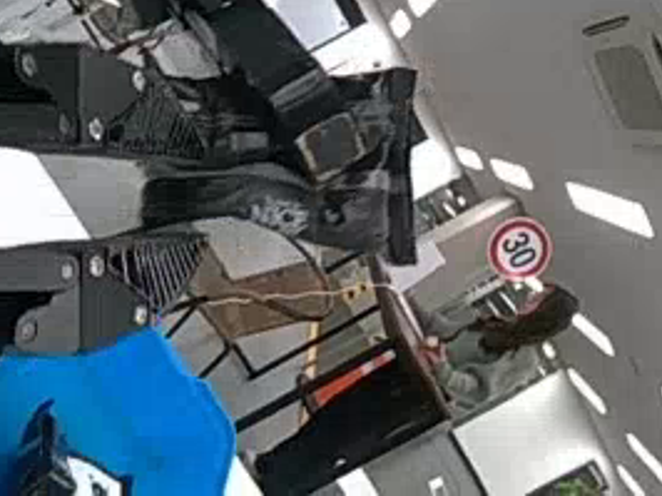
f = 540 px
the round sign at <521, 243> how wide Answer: around 42 centimetres
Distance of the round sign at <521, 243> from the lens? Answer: around 376 centimetres
